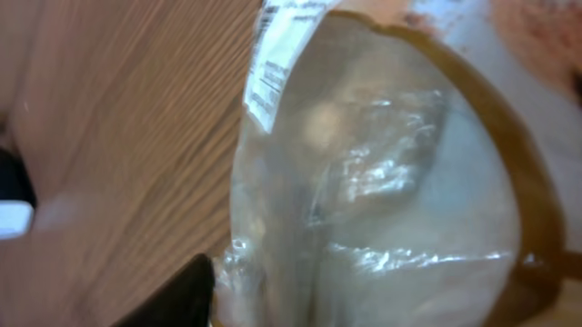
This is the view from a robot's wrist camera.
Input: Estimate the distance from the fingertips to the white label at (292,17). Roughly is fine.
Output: 11 centimetres
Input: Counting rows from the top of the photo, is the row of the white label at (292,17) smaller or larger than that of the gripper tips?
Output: smaller
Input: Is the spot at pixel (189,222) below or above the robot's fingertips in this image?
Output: above
